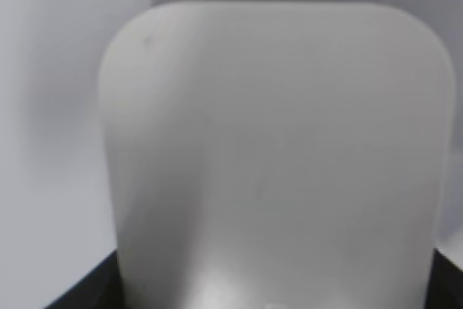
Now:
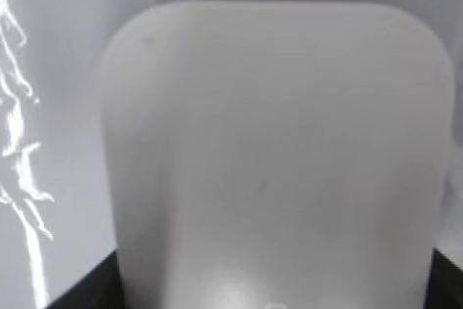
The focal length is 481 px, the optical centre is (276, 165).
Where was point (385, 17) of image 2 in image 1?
moved
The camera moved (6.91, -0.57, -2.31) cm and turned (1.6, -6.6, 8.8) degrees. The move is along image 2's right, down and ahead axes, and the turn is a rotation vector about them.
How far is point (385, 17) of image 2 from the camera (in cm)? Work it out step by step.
Match in image 1: it moved, so can't triangulate
Depth ≈ 8.3 cm
